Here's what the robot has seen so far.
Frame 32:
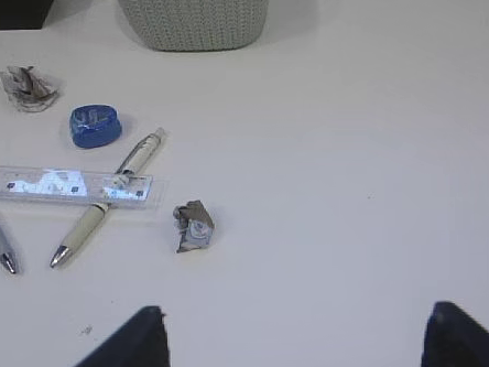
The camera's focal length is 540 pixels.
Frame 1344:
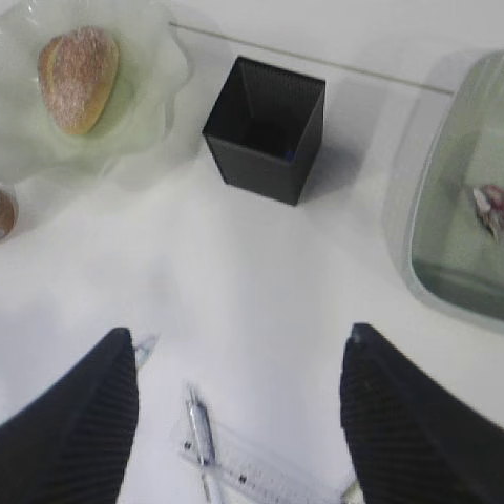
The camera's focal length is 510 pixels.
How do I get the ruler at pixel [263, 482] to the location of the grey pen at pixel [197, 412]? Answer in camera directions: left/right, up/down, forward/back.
left: 5.3 centimeters, up: 5.0 centimeters and forward: 1.3 centimeters
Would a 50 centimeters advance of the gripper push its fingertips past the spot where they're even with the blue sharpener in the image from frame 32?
yes
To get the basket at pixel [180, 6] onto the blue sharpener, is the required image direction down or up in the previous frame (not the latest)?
down
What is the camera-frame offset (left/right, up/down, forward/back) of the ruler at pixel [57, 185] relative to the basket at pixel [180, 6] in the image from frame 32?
left: 7.7 centimeters, down: 16.6 centimeters and back: 7.6 centimeters
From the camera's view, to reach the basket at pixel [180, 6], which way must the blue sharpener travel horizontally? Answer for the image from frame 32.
right
